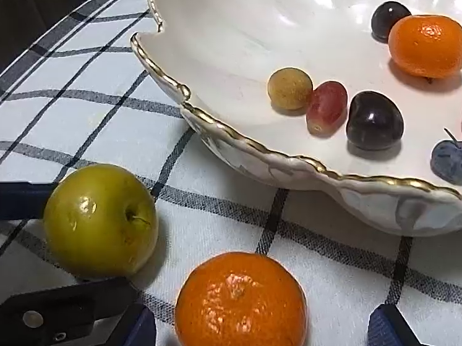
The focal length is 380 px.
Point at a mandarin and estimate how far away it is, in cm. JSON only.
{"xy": [240, 320], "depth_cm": 11.0}
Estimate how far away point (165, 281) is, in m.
0.154
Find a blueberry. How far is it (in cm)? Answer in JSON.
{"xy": [387, 13], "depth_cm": 21.4}
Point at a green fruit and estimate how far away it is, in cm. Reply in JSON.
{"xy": [99, 219], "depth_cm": 12.8}
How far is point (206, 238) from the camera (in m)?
0.165
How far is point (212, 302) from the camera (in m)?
0.114
